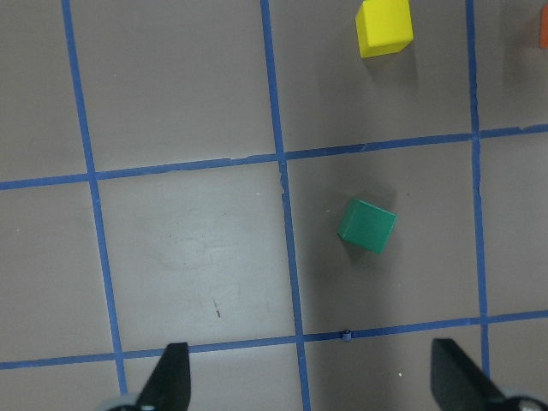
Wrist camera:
> Closer to the TCP: the green block at (366, 226) or the yellow block at (383, 20)?
(A) the green block
(B) the yellow block
A
